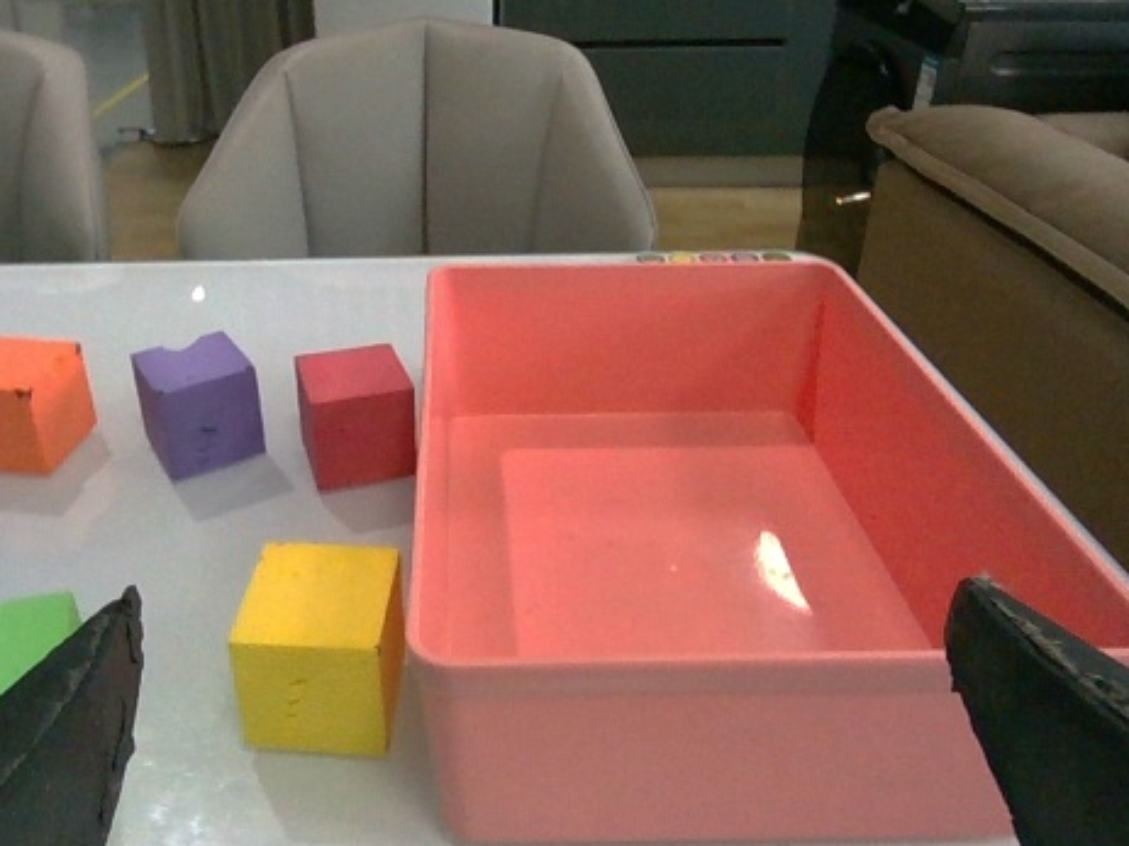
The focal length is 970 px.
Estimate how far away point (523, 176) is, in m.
1.026
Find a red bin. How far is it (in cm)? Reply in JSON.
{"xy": [742, 713], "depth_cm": 31.7}
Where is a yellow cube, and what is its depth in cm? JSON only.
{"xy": [320, 642], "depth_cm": 37.3}
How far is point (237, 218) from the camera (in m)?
0.981
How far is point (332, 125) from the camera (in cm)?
104.6
